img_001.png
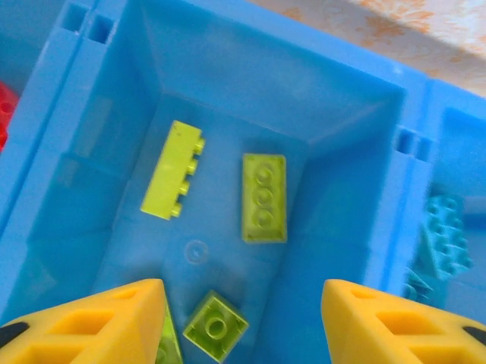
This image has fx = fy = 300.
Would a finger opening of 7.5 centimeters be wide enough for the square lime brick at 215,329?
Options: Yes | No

Yes

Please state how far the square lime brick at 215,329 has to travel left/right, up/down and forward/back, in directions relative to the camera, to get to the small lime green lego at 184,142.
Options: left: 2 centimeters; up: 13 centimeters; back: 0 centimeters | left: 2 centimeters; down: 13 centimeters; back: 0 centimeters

left: 2 centimeters; up: 13 centimeters; back: 0 centimeters

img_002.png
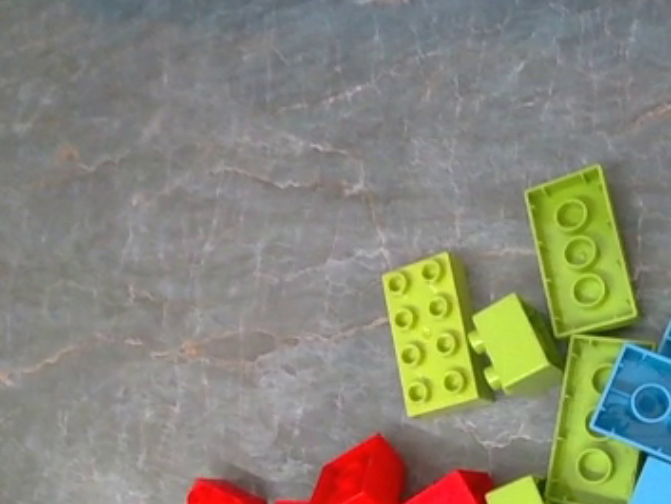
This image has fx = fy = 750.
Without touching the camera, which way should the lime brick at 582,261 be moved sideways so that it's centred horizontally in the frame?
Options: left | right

left

